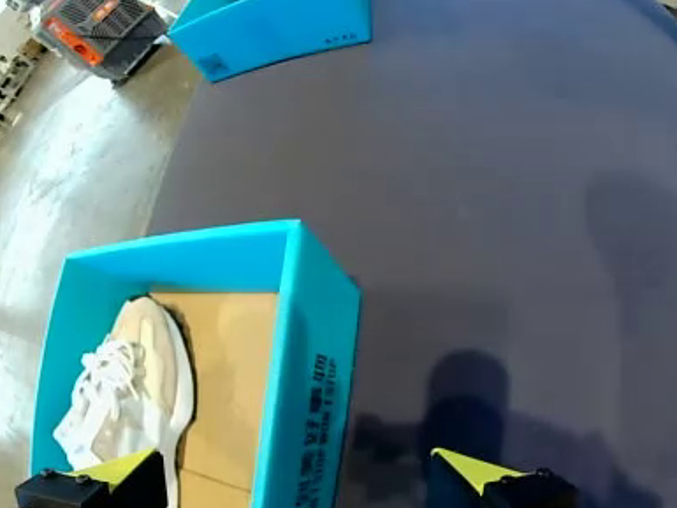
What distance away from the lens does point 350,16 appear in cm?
48.1

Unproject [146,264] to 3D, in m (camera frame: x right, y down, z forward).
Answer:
(-0.193, 0.006, 0.341)

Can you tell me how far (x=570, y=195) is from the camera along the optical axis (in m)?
0.334

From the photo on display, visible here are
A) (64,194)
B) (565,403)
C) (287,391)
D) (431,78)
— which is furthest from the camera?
(64,194)

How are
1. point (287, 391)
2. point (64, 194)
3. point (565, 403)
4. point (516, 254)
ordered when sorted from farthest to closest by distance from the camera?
1. point (64, 194)
2. point (516, 254)
3. point (565, 403)
4. point (287, 391)

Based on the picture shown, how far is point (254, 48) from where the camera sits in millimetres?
543

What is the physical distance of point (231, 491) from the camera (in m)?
0.311

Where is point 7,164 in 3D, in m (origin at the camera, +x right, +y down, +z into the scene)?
(-4.508, -1.532, 3.581)

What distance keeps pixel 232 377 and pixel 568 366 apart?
1.088 feet

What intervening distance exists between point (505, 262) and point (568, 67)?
328 mm

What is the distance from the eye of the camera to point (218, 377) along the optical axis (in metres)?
0.367

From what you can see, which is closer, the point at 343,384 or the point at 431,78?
the point at 343,384

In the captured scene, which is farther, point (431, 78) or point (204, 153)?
point (204, 153)

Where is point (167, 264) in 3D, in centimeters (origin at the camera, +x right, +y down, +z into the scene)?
(-16.5, 0.7, 33.5)

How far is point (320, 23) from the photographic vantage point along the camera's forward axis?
1.624ft

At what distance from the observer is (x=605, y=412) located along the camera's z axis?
24.5cm

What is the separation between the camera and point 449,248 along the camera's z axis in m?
0.353

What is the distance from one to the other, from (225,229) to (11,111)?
852.5cm

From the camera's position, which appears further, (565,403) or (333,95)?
(333,95)

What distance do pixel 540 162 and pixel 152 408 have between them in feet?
1.597

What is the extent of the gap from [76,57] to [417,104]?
323.3 cm

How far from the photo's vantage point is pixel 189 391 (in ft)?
1.159

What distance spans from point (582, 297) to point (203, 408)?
1.326 feet
